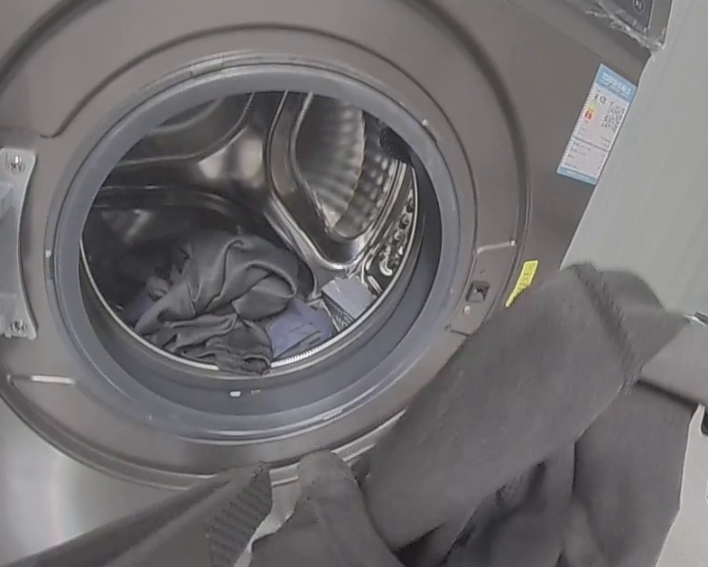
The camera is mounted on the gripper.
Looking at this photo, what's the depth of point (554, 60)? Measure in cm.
33.8 centimeters.
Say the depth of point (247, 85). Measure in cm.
28.4 centimeters.
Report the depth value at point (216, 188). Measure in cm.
61.3 centimeters.
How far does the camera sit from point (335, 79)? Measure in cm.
29.9 centimeters.
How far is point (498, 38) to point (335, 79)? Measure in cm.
13.1 centimeters.
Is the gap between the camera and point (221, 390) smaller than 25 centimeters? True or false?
False.
